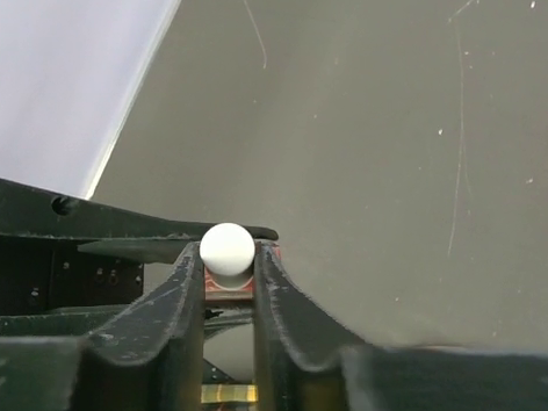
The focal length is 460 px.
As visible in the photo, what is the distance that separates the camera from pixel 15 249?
0.551ft

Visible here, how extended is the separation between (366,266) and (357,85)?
0.250 meters

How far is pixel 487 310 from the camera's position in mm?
514

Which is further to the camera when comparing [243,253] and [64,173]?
[64,173]

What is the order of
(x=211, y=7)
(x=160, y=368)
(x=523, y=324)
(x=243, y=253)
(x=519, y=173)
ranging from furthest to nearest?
(x=211, y=7) → (x=519, y=173) → (x=523, y=324) → (x=243, y=253) → (x=160, y=368)

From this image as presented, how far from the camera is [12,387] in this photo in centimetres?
3.1

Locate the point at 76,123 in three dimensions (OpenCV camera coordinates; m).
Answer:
(-0.364, -0.151, 0.809)

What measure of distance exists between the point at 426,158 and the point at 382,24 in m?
0.209

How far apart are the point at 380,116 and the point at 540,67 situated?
0.189 meters

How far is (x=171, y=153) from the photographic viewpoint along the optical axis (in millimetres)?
749

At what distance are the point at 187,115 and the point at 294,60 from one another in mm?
200

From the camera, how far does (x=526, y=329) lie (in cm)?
49.5

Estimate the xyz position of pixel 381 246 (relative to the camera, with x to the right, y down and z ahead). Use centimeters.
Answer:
(13.2, 5.1, 57.6)

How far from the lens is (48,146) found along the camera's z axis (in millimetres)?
779

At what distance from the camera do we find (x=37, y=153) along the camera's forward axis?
76.7 cm

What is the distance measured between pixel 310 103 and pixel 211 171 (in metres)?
0.183

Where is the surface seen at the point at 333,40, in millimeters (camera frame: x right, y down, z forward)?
(88, -244, 667)

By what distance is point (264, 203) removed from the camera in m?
0.656

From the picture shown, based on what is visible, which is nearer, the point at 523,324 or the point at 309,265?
the point at 523,324

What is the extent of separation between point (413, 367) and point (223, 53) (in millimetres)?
770

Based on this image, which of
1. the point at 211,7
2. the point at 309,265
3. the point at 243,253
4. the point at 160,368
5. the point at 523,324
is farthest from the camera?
the point at 211,7

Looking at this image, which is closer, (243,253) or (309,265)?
(243,253)

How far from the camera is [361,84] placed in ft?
2.082
